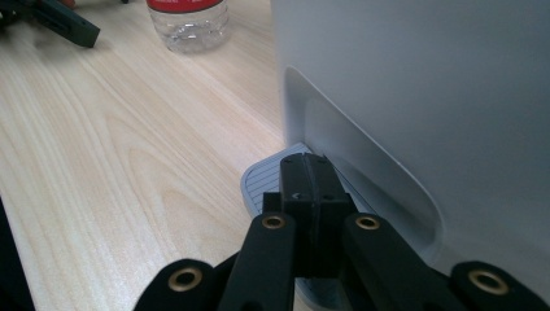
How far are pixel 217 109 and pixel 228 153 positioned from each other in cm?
4.1

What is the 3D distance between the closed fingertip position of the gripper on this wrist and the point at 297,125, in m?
0.021

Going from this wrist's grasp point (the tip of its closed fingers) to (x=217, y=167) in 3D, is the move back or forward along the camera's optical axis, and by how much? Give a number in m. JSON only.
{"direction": "forward", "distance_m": 0.048}

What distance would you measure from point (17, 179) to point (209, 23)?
0.171 meters

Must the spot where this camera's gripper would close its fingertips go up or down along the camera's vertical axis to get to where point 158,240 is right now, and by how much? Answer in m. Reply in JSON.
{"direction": "down", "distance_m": 0.032}

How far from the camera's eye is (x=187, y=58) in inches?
9.20

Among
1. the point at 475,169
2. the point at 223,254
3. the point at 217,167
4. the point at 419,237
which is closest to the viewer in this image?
the point at 475,169

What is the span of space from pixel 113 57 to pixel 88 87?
4.1 centimetres

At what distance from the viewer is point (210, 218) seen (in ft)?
0.462

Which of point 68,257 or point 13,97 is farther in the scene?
point 13,97

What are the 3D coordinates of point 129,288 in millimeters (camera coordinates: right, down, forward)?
(-63, 57, 121)

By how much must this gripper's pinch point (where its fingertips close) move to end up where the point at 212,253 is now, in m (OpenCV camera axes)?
(-0.037, 0.037, 0.017)

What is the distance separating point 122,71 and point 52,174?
101 millimetres

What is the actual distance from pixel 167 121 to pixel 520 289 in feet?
0.605

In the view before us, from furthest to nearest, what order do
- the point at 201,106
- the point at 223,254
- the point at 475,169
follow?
the point at 201,106 → the point at 223,254 → the point at 475,169

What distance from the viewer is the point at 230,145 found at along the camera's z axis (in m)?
0.171

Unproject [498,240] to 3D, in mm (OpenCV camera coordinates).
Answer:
(44, 16, 54)

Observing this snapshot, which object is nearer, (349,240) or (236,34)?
(349,240)

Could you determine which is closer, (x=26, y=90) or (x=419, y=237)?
(x=419, y=237)

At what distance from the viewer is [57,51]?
0.250m

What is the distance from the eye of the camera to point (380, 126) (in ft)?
0.214

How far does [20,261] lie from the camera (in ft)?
0.429

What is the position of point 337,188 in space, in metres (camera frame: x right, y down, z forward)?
(0.018, 0.009, 0.079)

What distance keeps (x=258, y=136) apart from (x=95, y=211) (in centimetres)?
9.8

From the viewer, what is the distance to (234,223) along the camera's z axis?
0.138m

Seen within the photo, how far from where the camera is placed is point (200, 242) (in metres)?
0.133

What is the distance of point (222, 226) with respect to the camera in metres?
0.138
